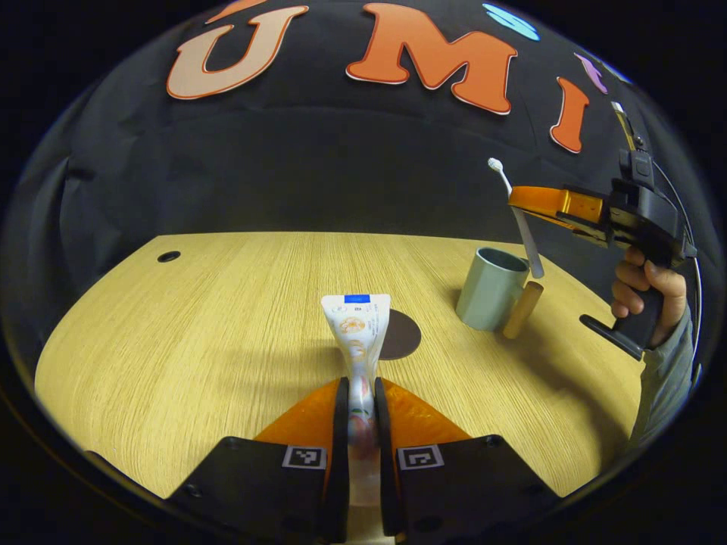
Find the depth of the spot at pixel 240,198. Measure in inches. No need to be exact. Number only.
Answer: 20
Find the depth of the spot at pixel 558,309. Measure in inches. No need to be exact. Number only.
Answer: 14
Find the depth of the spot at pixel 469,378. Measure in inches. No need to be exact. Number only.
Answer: 9
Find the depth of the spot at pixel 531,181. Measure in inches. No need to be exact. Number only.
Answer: 21
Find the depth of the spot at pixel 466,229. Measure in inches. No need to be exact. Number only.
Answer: 25
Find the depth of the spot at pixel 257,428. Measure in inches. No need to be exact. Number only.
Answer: 6
